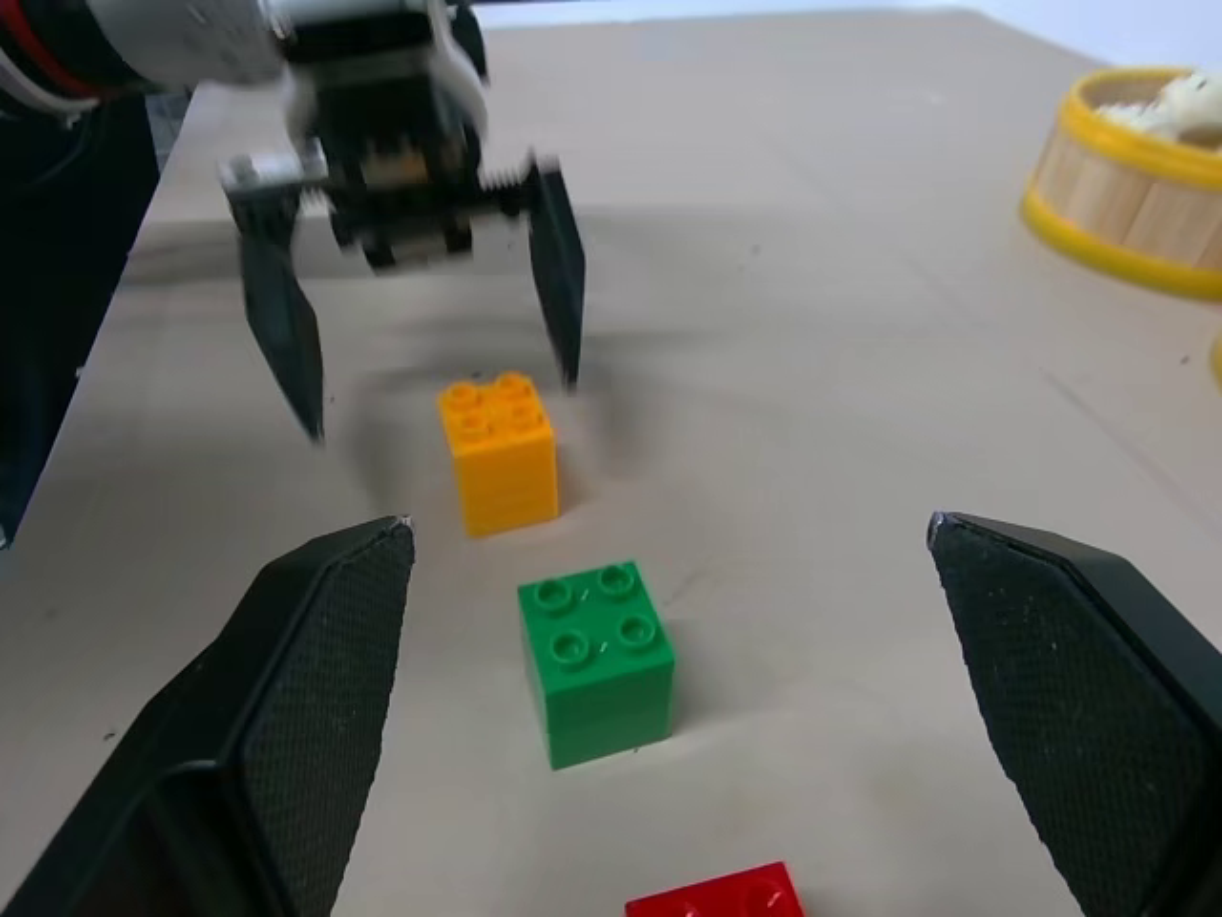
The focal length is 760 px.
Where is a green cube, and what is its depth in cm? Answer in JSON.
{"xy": [594, 661], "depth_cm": 16.8}
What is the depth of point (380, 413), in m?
0.28
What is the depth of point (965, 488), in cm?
25.8
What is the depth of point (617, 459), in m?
0.27
